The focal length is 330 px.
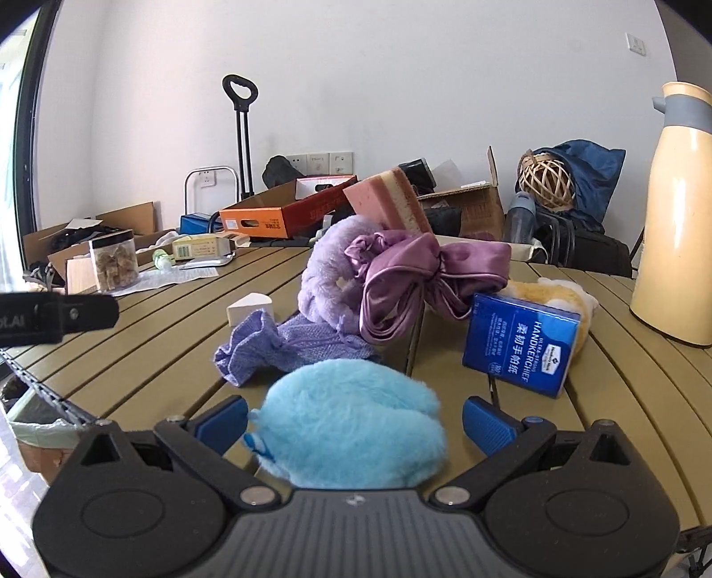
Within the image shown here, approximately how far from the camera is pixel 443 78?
2.919 ft

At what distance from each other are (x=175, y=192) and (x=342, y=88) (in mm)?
880

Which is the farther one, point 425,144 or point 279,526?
point 425,144

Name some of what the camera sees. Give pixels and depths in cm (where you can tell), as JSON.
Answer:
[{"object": "bin", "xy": [40, 427]}, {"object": "purple cloth", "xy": [285, 345], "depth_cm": 20.0}, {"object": "pink sponge", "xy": [387, 200], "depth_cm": 23.8}, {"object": "satin purple scrunchie", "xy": [410, 276], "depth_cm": 20.1}, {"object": "cream thermos", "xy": [681, 222]}, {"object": "yellow plush", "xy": [556, 298], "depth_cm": 20.7}]

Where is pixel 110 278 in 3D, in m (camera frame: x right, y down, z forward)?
(-0.405, -0.069, 0.427)

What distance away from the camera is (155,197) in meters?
1.31

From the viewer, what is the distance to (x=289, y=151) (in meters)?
1.12

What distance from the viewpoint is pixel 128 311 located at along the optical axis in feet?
1.16

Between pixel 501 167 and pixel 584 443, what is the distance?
1.14 metres

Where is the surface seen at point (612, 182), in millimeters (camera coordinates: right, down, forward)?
(782, -425, 719)

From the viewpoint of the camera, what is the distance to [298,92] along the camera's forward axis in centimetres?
102.0

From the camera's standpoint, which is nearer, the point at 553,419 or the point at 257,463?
the point at 257,463

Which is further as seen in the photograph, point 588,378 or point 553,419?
point 588,378

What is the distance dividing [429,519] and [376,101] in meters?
1.24

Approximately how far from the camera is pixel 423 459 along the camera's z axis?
110 mm

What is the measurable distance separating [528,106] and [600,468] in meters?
1.23

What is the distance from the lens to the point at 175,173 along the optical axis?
124.5cm

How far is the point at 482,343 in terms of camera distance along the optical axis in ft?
0.69
